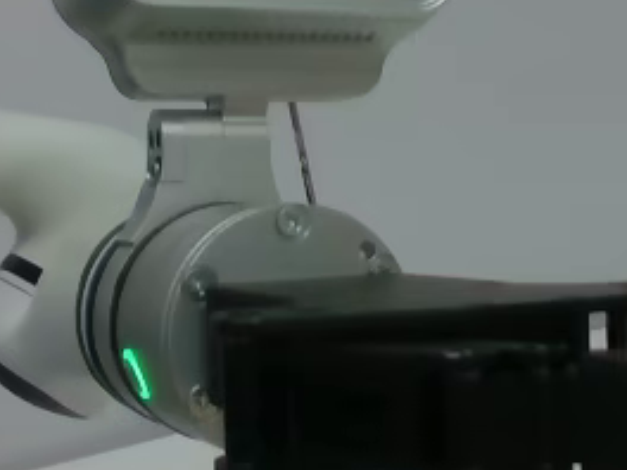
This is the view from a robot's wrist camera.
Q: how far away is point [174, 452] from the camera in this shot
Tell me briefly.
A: Point [174, 452] sits 76.2cm from the camera.
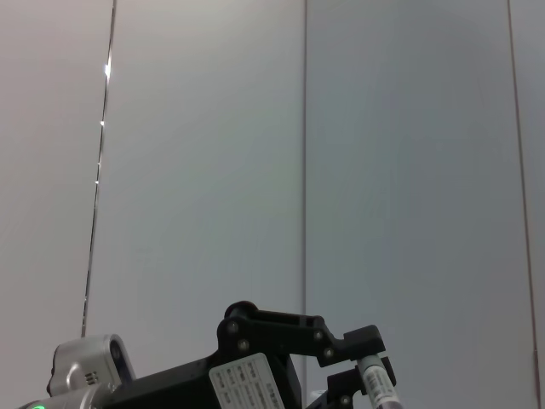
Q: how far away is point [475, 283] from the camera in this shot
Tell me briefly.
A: Point [475, 283] sits 61.6cm from the camera.
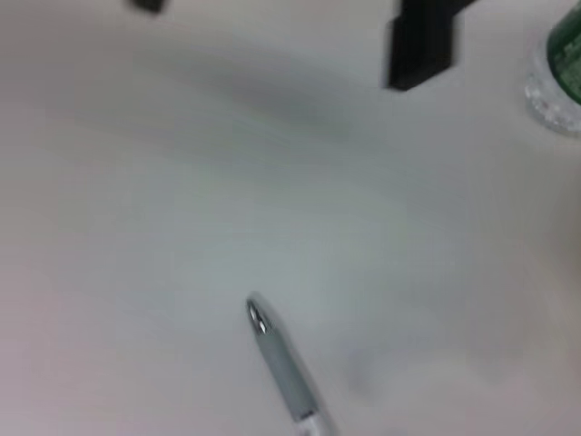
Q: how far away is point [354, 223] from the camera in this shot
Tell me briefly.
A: Point [354, 223] sits 26.7cm from the camera.
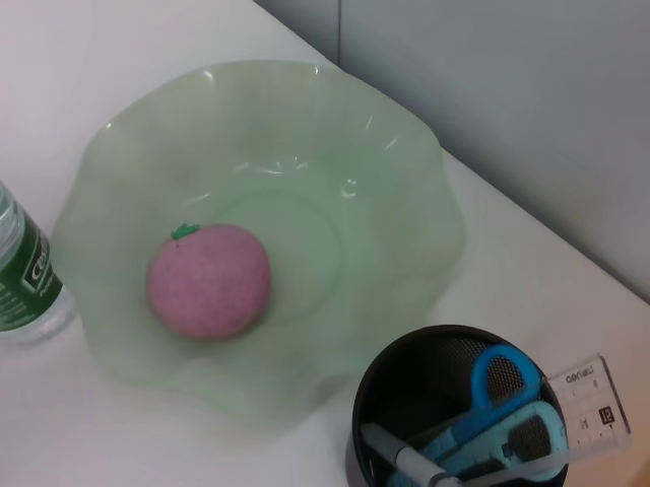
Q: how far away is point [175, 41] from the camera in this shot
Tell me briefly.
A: Point [175, 41] sits 45.9cm from the camera.
